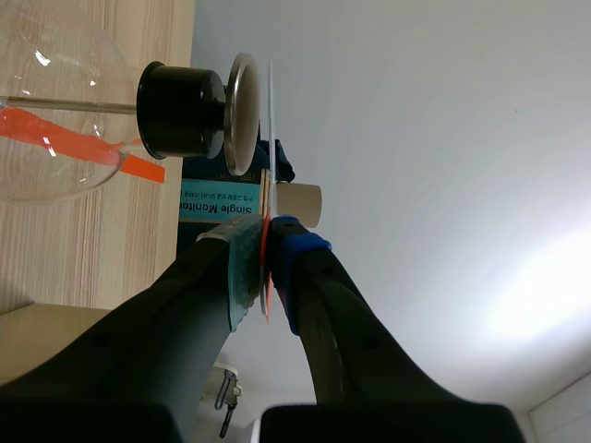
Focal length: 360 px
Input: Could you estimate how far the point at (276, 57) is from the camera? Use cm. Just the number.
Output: 92.2
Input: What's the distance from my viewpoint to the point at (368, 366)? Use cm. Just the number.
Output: 6.1
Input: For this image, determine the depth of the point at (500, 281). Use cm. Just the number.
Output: 143.1
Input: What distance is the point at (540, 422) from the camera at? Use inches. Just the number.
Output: 86.4
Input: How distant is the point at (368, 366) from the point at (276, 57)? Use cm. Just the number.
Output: 97.0
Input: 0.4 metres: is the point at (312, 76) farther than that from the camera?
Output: yes
